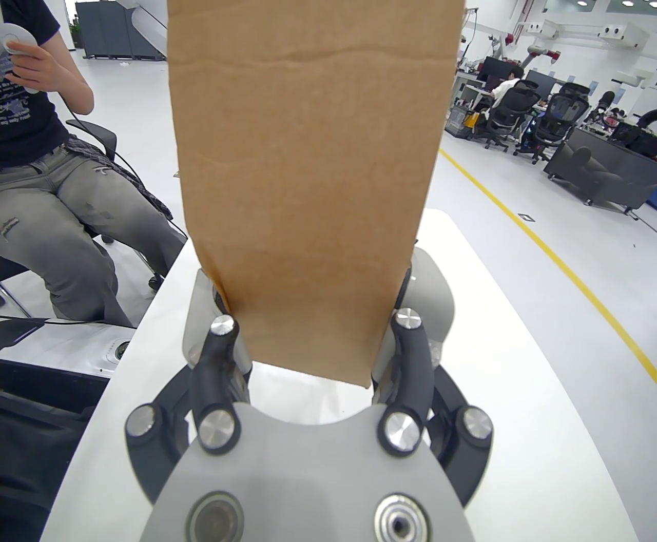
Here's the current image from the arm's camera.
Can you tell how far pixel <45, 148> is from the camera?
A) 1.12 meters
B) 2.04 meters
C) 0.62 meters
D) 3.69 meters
C
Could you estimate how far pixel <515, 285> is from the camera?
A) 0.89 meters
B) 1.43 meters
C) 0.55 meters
B
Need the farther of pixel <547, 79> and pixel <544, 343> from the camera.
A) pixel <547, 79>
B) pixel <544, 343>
A
